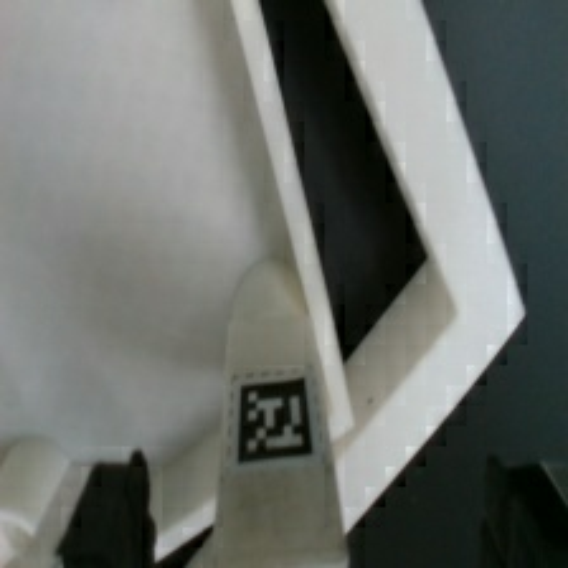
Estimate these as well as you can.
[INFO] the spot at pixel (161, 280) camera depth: 6.5 inches
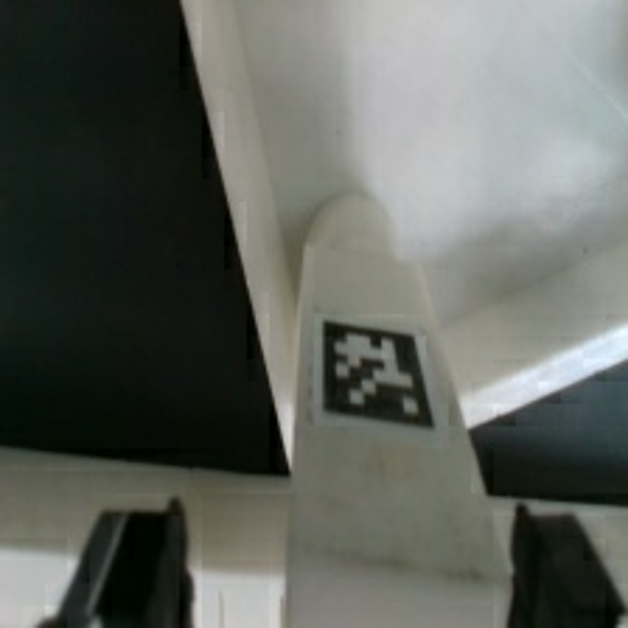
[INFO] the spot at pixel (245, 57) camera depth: 5.3 inches
